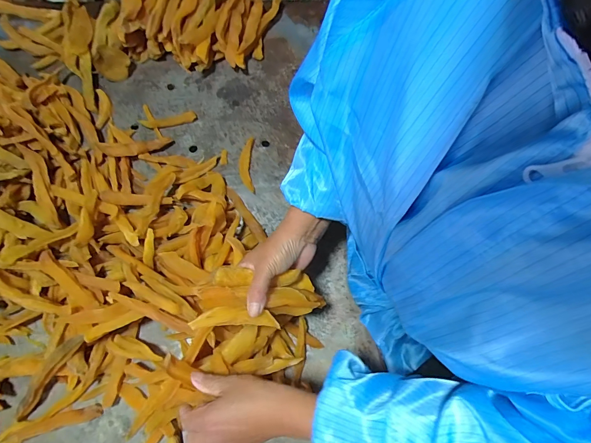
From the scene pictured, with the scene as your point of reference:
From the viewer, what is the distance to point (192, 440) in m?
0.356

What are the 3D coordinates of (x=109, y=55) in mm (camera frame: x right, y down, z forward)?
(-333, -297, 590)

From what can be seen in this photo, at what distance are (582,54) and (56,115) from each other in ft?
2.303

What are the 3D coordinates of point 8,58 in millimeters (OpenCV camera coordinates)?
(-547, -311, 628)

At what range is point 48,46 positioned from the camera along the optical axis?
617mm

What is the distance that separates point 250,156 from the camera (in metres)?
0.595

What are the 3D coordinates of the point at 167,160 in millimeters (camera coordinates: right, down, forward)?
(-224, -107, 576)

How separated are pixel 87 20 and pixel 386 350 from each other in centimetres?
79.2

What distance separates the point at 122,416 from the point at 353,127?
504 mm

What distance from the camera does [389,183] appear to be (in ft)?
0.778

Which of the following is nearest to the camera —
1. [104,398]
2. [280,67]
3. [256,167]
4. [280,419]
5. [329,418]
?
[329,418]

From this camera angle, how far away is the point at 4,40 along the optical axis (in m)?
0.621

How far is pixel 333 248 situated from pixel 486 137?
0.373m

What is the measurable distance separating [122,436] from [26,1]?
0.813 metres

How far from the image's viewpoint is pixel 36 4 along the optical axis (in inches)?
25.73

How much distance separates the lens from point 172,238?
1.719ft

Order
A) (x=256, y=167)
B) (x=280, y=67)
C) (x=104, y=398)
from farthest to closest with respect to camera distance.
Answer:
(x=280, y=67)
(x=256, y=167)
(x=104, y=398)

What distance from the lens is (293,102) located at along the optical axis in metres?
0.390

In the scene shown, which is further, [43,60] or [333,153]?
[43,60]

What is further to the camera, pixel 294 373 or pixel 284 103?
pixel 284 103

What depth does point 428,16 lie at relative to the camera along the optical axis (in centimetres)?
18.4

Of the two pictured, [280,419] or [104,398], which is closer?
[280,419]

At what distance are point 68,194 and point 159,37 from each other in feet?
1.066
